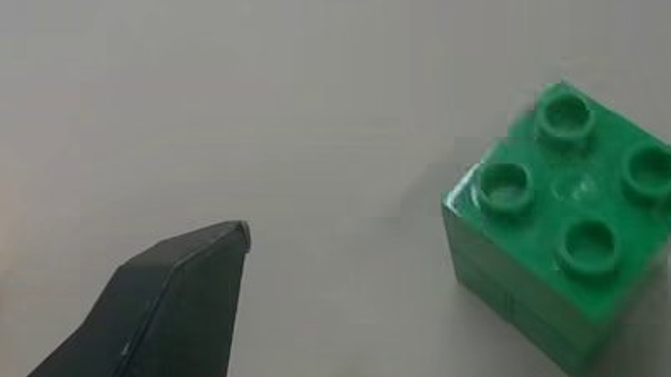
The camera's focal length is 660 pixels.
Prompt: will need to grip the green cube, how wide is it
(in meters) Just the number.
Response: 0.031

Prompt: How far from the camera would you say the green cube is? (in meters) Just the number.
Response: 0.104

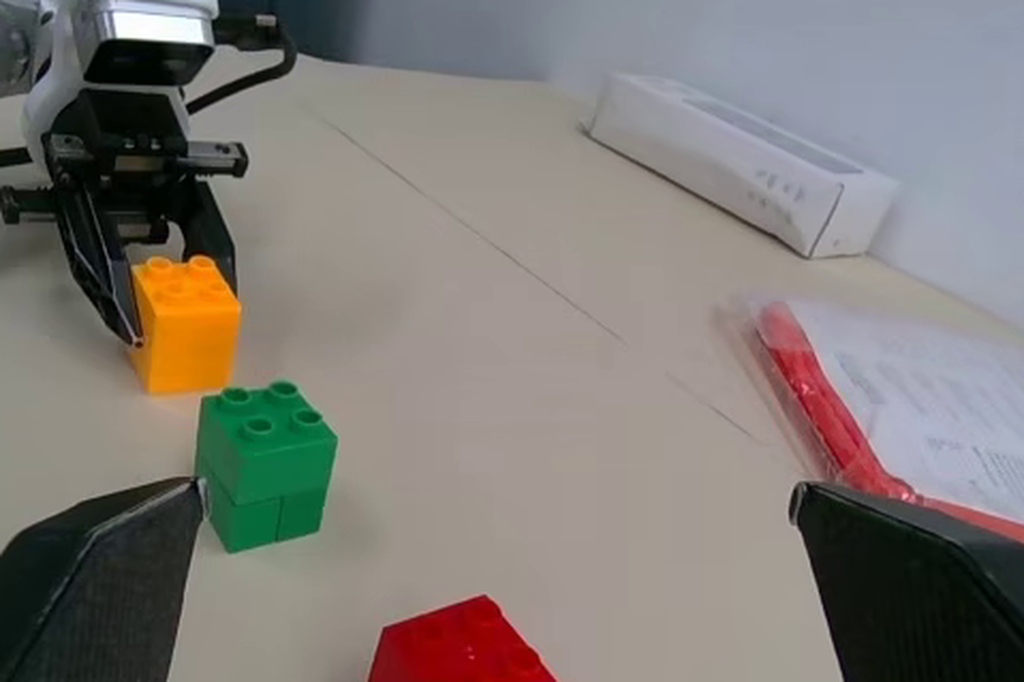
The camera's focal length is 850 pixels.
Prompt: will need to grip the orange-yellow cube at (187, 300), how wide is it
(in meters) Just the number.
Response: 0.033

Prompt: How far from the camera would you say the orange-yellow cube at (187, 300) is? (in meters) Just the number.
Response: 0.299

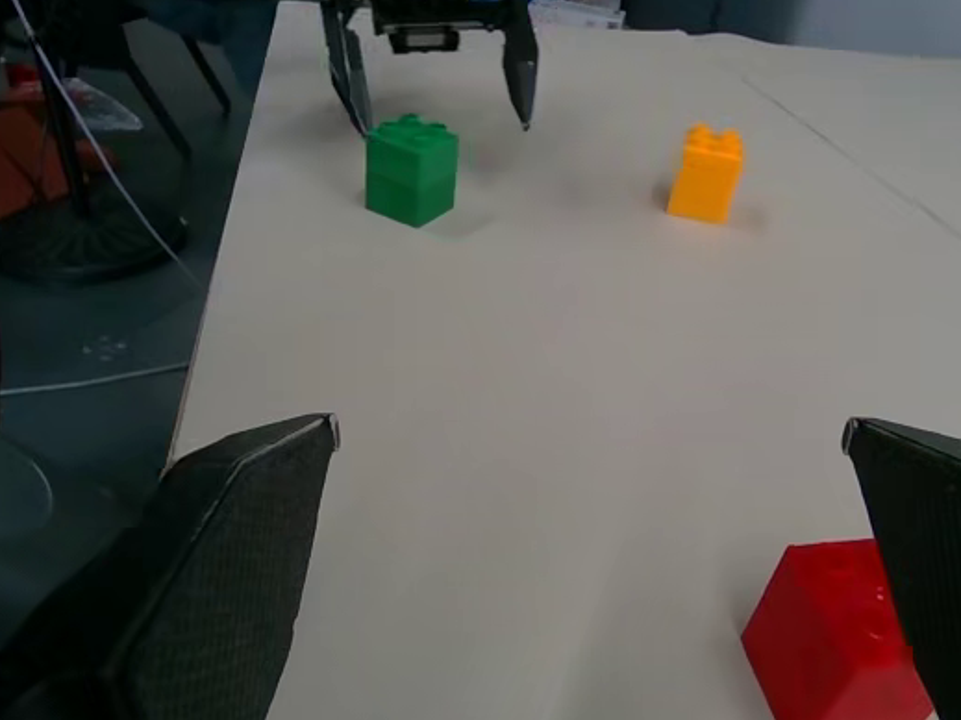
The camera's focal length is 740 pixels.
Prompt: How far from the camera would you say the green cube at (411, 152) is? (in meters) Just the number.
Response: 0.318

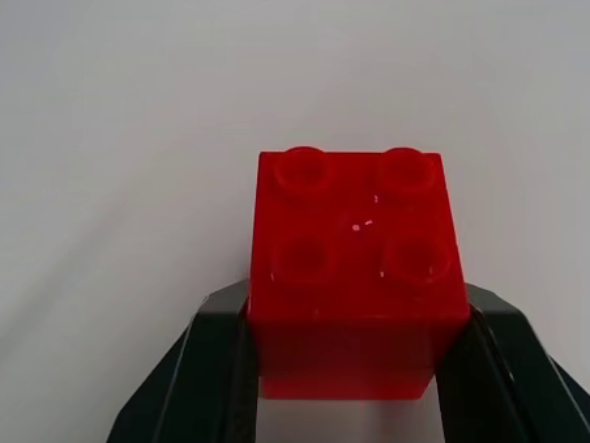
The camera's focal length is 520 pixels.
Prompt: How far from the camera would you say the red cube is? (in meters) Just the number.
Response: 0.073

